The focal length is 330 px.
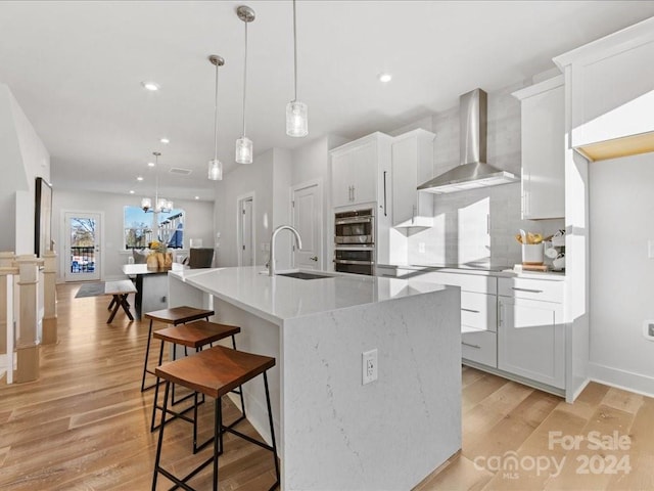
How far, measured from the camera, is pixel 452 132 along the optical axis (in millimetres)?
3730

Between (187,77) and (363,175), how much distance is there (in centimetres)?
211

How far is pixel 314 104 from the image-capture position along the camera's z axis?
3.69m

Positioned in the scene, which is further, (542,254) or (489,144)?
(489,144)

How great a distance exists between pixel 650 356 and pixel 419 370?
214 centimetres

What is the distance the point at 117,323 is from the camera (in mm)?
4492

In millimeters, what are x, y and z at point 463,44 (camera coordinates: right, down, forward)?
(1064, -1567, 2562)

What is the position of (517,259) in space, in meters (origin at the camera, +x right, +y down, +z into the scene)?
(1.82, 0.13, 3.14)

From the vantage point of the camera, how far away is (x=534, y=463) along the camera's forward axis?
1677 mm

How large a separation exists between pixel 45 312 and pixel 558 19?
5387mm

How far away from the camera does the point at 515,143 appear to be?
10.4 ft

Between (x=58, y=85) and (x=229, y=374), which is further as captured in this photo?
(x=58, y=85)

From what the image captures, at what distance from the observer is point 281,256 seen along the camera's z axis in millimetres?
5352

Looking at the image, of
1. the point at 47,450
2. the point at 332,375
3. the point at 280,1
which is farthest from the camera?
the point at 280,1

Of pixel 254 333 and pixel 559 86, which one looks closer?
pixel 254 333

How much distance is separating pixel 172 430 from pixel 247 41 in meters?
2.76

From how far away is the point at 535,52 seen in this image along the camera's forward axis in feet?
8.72

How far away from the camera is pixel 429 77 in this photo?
10.1 feet

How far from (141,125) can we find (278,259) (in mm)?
2656

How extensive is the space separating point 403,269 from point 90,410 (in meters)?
2.83

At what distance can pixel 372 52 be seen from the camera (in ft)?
8.78

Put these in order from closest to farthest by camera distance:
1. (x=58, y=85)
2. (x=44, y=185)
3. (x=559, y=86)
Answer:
1. (x=559, y=86)
2. (x=58, y=85)
3. (x=44, y=185)

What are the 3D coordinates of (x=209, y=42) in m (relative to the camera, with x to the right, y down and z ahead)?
(-0.91, -1.58, 2.55)
